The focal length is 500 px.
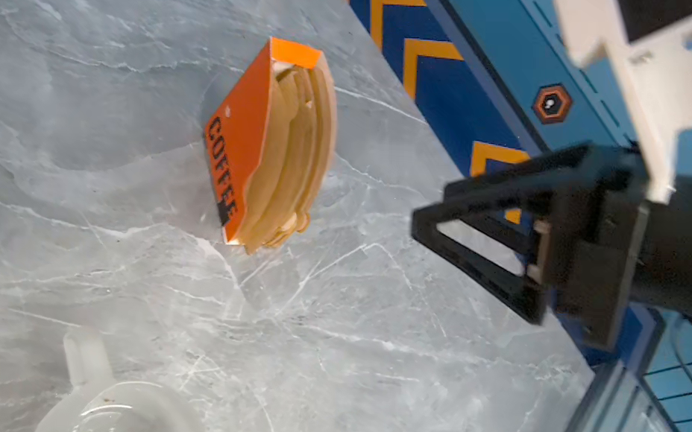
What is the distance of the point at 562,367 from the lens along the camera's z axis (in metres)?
0.625

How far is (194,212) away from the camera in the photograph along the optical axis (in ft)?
1.400

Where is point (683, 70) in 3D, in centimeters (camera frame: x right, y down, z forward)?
(13.1, -5.1, 22.0)

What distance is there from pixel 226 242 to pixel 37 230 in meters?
0.146

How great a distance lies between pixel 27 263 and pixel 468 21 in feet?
1.906

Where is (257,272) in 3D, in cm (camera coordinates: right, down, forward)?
(-8.0, 4.9, 43.6)

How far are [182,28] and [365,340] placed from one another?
0.341m

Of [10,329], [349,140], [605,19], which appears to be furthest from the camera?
[349,140]

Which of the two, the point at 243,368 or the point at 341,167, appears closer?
the point at 243,368

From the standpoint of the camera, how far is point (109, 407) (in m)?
0.313

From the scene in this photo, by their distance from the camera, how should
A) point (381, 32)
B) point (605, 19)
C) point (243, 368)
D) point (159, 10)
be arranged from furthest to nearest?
point (381, 32) → point (159, 10) → point (243, 368) → point (605, 19)

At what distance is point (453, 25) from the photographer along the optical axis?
0.707 m

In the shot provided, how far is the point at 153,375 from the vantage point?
1.131 feet

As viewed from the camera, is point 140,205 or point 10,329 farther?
point 140,205

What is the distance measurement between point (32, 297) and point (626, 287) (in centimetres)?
34.8

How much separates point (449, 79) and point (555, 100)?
14.2 cm

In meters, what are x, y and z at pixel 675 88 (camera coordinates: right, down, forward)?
(0.129, -0.045, 0.221)

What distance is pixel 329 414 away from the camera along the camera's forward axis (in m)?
0.413

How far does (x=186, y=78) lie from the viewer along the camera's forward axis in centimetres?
49.0

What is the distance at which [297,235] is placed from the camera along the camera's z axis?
0.480 meters

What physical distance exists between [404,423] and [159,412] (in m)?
0.228

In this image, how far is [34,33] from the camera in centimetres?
41.9

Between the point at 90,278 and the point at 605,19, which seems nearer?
the point at 605,19
